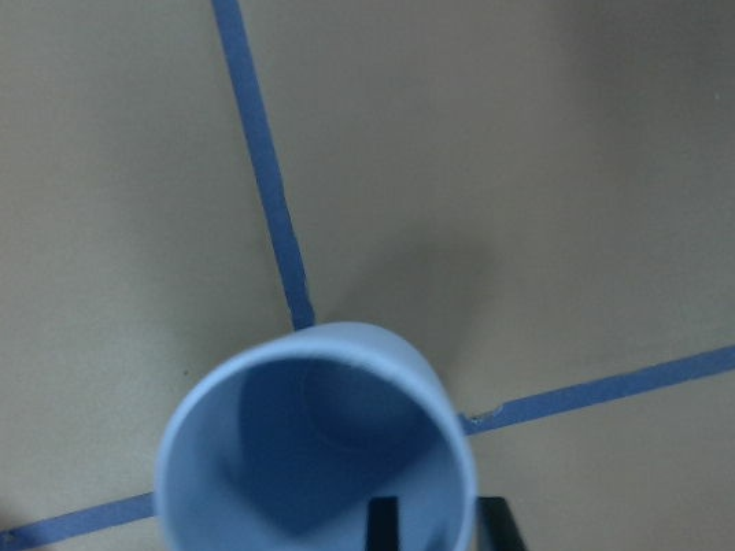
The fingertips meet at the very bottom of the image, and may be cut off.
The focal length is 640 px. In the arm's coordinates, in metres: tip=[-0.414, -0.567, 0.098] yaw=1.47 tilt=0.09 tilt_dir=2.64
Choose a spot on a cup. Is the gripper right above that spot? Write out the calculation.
Cup: at (331, 417)
Spot straight below the gripper: (415, 458)
Error right in the picture ≈ -0.032 m
Error up in the picture ≈ 0.013 m
Picture right, in the arm's axes = (cos(yaw), sin(yaw)) = (cos(1.47), sin(1.47)) = (0.101, 0.995)
Picture up, in the arm's axes = (-sin(yaw), cos(yaw)) = (-0.995, 0.101)
Move = error right · picture right + error up · picture up = -0.032 · (0.101, 0.995) + 0.013 · (-0.995, 0.101) = (-0.016, -0.031) m
Target = tip + move = (-0.414, -0.567) + (-0.016, -0.031) = (-0.430, -0.598) m
Length of the move = √((-0.016)² + (-0.031)²) = 0.035 m
Lined up (within 0.02 m)? 0.035 ≥ 0.02, so no
